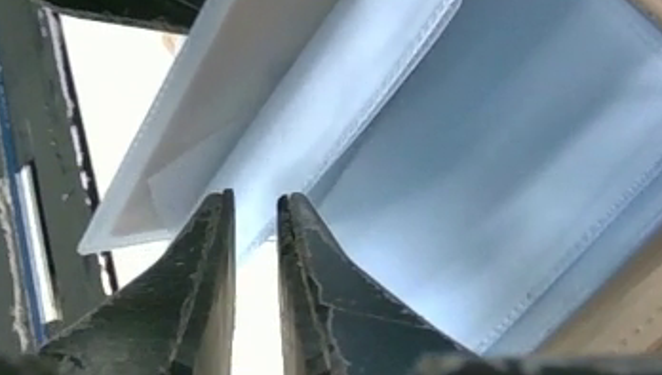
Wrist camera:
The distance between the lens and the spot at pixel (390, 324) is 9 cm.
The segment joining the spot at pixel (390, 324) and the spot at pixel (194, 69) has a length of 7 cm.
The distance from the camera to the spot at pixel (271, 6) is 14 cm.
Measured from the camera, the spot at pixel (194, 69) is 14 cm away.
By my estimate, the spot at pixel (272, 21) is 14 cm from the camera.
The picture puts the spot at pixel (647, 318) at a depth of 14 cm.
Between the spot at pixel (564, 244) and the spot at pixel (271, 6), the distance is 7 cm.
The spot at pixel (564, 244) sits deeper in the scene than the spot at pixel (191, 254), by 4 cm.
